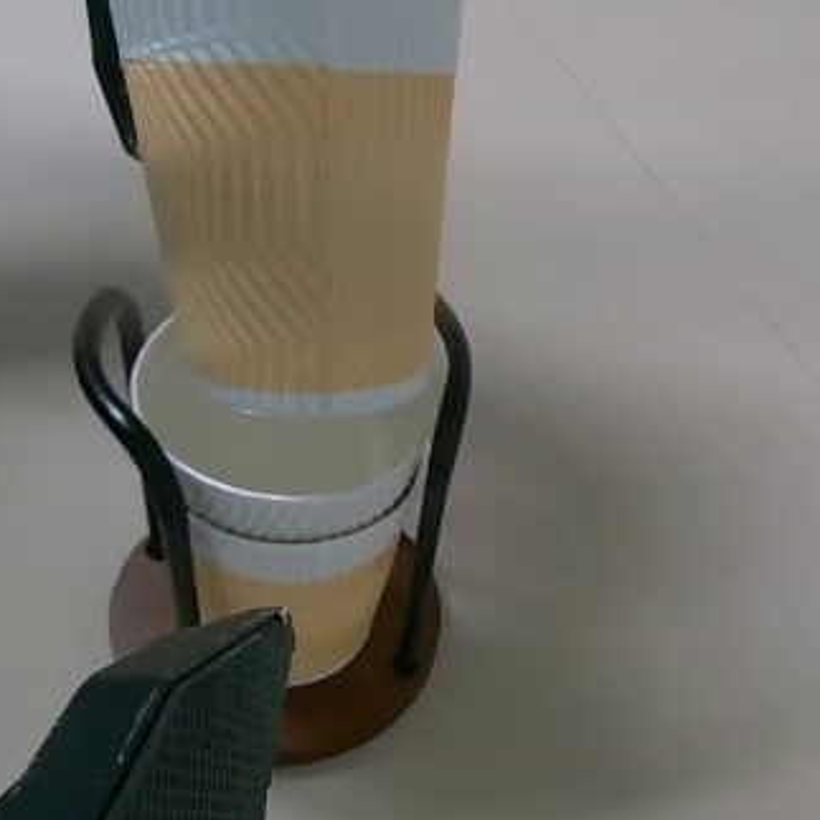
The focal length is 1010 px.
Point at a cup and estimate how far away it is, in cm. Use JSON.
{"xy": [288, 69], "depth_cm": 16.7}
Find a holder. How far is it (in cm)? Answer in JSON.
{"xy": [361, 699], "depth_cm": 31.8}
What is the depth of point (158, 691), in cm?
7.4
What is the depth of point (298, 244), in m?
0.190
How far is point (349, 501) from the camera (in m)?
0.236
